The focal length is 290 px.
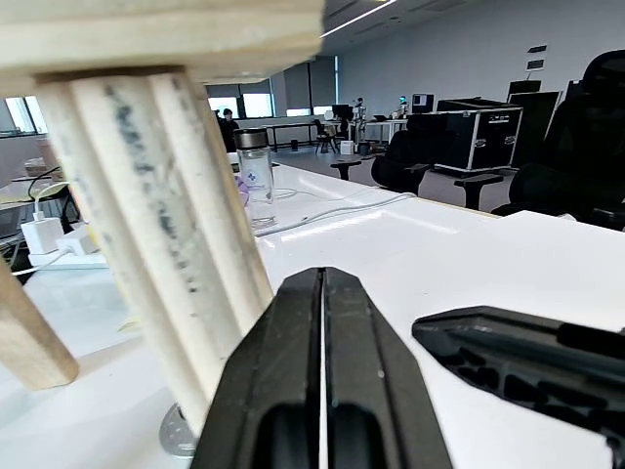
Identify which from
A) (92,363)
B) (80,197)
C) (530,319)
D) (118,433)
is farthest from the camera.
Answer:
(92,363)

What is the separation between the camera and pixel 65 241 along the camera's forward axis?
0.46 m

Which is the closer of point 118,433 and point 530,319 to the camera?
point 530,319

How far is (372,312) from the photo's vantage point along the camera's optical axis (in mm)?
69

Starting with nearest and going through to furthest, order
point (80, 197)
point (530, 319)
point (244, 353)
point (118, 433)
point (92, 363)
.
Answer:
point (244, 353) < point (80, 197) < point (530, 319) < point (118, 433) < point (92, 363)

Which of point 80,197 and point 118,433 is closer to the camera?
point 80,197

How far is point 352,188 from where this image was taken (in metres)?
0.85

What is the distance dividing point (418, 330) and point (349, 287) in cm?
7.9

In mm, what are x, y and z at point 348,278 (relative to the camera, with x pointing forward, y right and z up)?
(84, 8, -7)

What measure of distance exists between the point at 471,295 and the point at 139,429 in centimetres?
34.0

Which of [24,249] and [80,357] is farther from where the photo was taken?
[24,249]

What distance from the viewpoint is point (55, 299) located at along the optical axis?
399 mm

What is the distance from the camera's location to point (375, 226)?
56.8 centimetres

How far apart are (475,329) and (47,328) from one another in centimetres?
30.8

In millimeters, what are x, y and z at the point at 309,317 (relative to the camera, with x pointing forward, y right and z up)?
(69, -2, -14)

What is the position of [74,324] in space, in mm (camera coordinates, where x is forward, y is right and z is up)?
(341, -281, -80)

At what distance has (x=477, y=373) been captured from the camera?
0.392 ft

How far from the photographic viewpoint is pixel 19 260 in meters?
0.51

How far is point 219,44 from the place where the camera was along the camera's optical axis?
0.247ft

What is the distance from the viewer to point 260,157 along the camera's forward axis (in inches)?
22.47

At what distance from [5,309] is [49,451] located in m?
0.10

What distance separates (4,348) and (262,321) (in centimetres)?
28.1

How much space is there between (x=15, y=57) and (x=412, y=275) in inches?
15.08
